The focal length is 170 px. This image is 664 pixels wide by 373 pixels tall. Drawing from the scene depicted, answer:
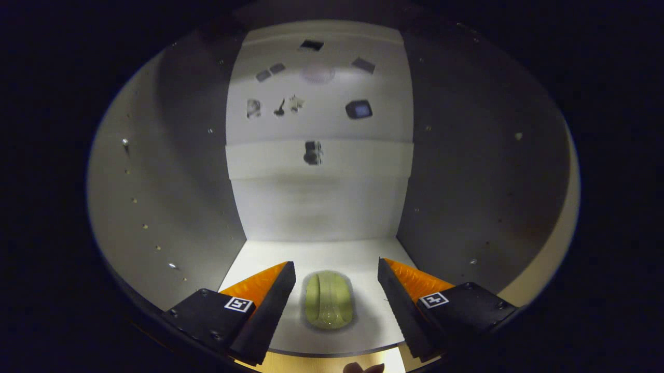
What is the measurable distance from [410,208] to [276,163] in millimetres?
265

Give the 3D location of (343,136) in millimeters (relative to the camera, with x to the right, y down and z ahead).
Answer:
(11, -108, 266)

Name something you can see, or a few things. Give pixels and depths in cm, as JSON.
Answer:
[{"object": "cabinet floor", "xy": [321, 248], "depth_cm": 33.4}]

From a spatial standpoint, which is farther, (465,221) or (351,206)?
(351,206)

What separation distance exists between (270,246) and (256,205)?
0.107 metres

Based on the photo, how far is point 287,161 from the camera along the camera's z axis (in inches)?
10.79

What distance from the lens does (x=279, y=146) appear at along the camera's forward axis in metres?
0.262

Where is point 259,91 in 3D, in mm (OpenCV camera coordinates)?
(-130, -196, 216)

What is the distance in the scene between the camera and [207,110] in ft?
0.557

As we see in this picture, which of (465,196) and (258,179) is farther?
(258,179)

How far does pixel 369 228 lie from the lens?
353mm

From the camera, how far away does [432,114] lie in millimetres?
208

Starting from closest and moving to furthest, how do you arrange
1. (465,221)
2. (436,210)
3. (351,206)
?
(465,221)
(436,210)
(351,206)

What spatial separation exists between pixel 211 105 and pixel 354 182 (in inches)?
11.61

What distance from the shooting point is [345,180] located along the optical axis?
0.983 feet

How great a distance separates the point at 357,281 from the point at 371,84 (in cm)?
38.2

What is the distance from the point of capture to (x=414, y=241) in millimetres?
290

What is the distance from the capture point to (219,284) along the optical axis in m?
0.195
